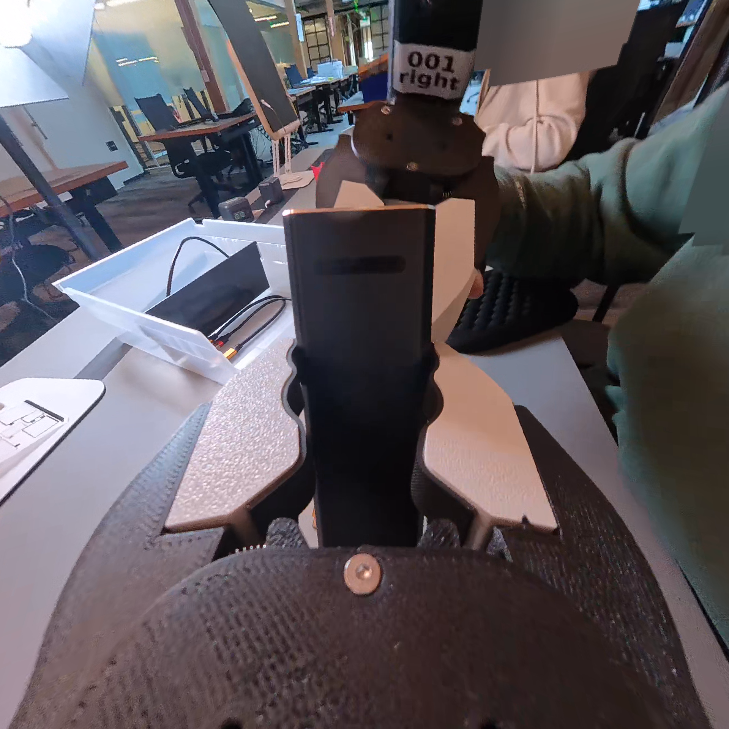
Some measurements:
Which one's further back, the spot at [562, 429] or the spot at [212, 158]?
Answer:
the spot at [212, 158]
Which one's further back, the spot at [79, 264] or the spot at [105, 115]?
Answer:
the spot at [105, 115]
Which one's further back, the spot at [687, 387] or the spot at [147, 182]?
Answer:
the spot at [147, 182]
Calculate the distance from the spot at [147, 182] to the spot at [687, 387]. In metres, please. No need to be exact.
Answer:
6.5 m
